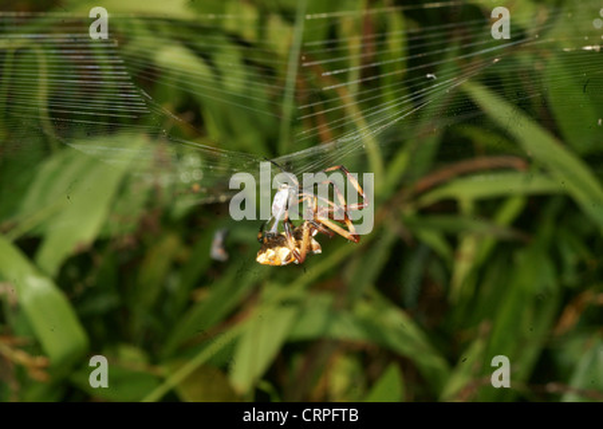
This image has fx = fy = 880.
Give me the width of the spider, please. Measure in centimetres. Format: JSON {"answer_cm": 2.5}
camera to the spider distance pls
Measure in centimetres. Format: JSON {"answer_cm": 23.7}
